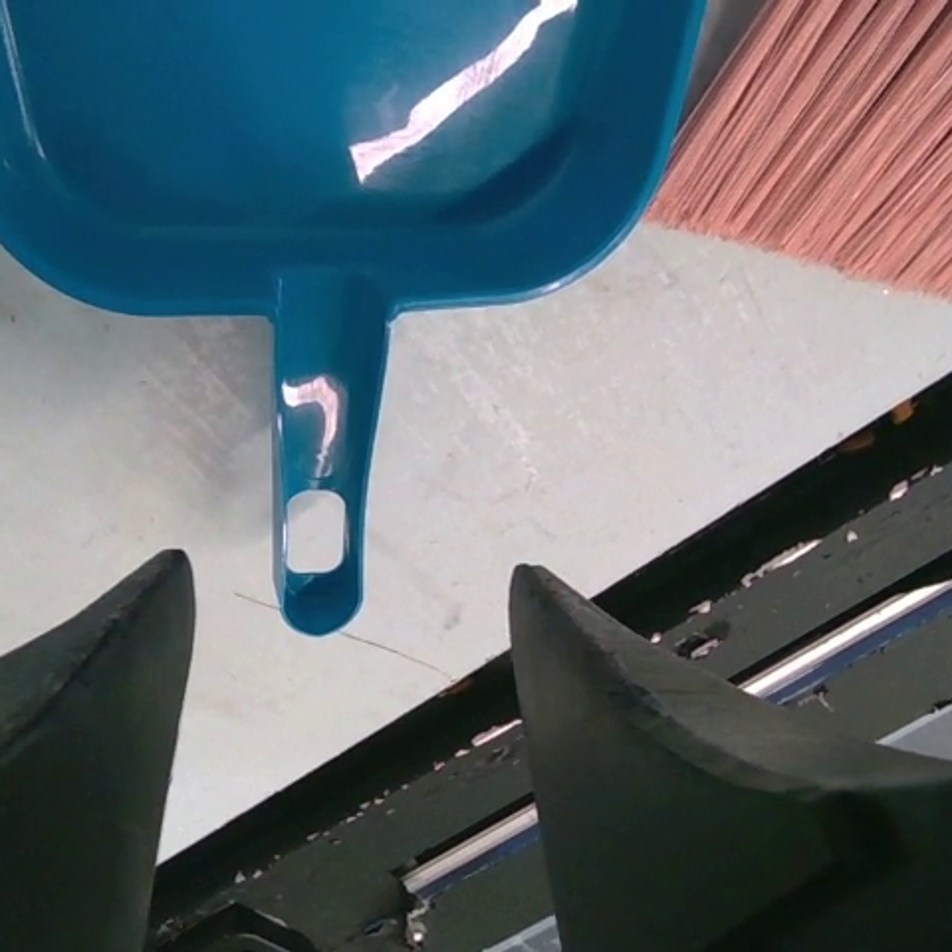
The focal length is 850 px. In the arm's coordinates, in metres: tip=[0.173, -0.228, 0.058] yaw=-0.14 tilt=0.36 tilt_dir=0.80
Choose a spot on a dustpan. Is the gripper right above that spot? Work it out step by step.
Dustpan: at (306, 137)
Spot straight below the gripper: (315, 479)
Gap right in the image: about 0.004 m
Gap up in the image: about 0.063 m
Image right, in the arm's axes = (cos(yaw), sin(yaw)) = (cos(-0.14), sin(-0.14)) = (0.990, -0.140)
Image up, in the arm's axes = (-sin(yaw), cos(yaw)) = (0.140, 0.990)
Move = gap right * image right + gap up * image up = 0.004 * (0.990, -0.140) + 0.063 * (0.140, 0.990) = (0.013, 0.062) m
New position = tip + move = (0.173, -0.228) + (0.013, 0.062) = (0.186, -0.166) m
Length of the move = sqrt(0.013^2 + 0.062^2) = 0.063 m
Lined up (within 0.02 m)? 0.063 >= 0.02, so no
